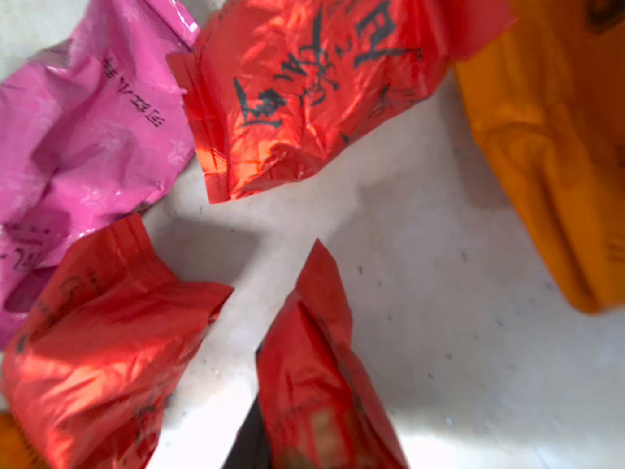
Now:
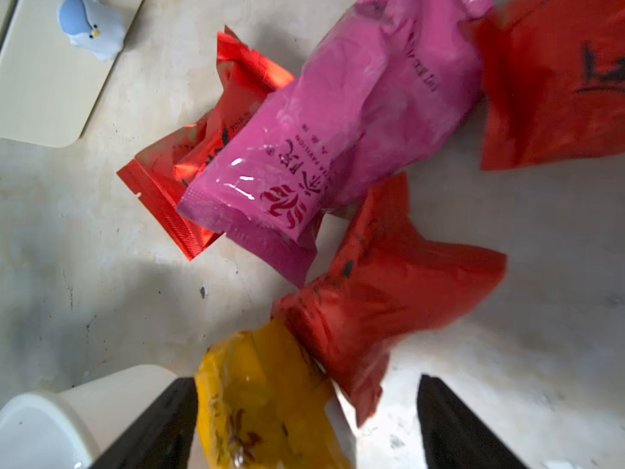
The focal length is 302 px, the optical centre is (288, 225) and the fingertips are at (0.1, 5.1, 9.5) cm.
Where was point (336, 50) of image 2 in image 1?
out of view
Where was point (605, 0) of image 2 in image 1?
[240, 37]
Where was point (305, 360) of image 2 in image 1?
[25, 446]
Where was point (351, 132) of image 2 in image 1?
[25, 187]
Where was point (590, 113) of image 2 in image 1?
[256, 146]
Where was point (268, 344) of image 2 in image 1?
out of view
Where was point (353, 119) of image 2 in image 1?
[21, 172]
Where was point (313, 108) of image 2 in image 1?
out of view
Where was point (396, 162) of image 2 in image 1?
[120, 206]
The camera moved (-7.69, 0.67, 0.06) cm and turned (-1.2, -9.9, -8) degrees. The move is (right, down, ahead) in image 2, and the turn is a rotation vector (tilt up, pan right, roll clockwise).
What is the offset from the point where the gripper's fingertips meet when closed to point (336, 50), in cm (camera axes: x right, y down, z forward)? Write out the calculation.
Same point in image 1: out of view, so can't triangulate
Depth by eye ≈ 9.7 cm
Right of the camera ≈ 1.5 cm
Down from the camera ≈ -5.2 cm
Offset = (right, down, depth) − fingertips = (1.5, -5.2, 9.7) − (0.1, 5.1, 9.5) = (1.4, -10.3, 0.2) cm
Between the fingers? no
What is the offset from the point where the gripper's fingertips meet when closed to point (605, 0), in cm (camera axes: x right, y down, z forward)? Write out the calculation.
Same point in image 1: (240, 37)
Lens distortion: small
Without the rotation = (240, 37) rotated by (1.2, 9.9, 8) degrees = (319, 28)
Shift in x = 319 − 605 = -286 px
Pixels from centre = 319 − 288 = 31 px
Depth = (focal length × move right − pixels from centre × move ahead) ÷ shift = (302 × (-7.69) − 31 × 0.06) ÷ (-286) = (-2322.38 − 1.86) ÷ (-286) = -2324.24 ÷ (-286) = 8.1 cm
Right of the camera ≈ 8.6 cm
Down from the camera ≈ -5.7 cm
Offset = (right, down, depth) − fingertips = (8.6, -5.7, 8.1) − (0.1, 5.1, 9.5) = (8.5, -10.8, -1.4) cm
Between the fingers? no
